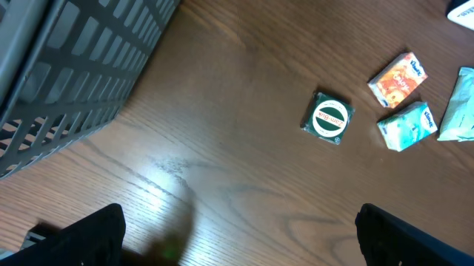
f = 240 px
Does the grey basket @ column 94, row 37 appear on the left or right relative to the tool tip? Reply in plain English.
In the photo, the grey basket @ column 94, row 37 is found to the left of the gripper.
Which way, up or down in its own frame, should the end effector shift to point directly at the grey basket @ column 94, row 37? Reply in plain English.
For pointing at the grey basket @ column 94, row 37, the required vertical shift in gripper coordinates is up.
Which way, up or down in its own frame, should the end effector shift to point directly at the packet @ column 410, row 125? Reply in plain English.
To aim directly at the packet @ column 410, row 125, the end effector must shift, in its own frame, down.
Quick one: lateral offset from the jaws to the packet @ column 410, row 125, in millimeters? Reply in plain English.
Relative to the jaws, the side-to-side position of the packet @ column 410, row 125 is 265 millimeters to the right.
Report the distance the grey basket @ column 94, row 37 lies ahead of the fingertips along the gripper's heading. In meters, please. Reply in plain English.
The approach depth from the fingertips to the grey basket @ column 94, row 37 is about 0.111 meters.
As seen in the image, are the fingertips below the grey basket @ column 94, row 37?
Yes.
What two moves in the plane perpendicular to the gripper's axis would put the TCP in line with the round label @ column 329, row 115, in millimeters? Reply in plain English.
To line the gripper up with the round label @ column 329, row 115 in its own frame, it should move 137 millimeters to the right and 63 millimeters down.
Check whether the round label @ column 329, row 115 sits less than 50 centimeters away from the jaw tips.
yes
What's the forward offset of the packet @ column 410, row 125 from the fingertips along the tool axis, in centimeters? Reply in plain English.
Moving straight along its axis, the tool tip reaches the level of the packet @ column 410, row 125 after 26.5 centimeters.
